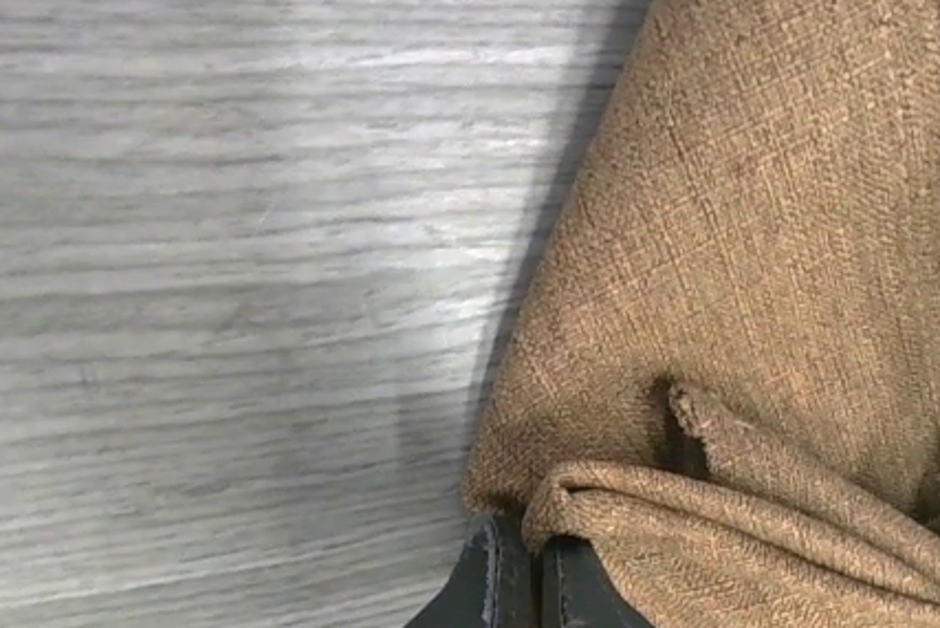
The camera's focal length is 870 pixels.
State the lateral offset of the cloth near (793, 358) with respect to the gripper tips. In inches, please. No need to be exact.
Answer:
right: 2 in
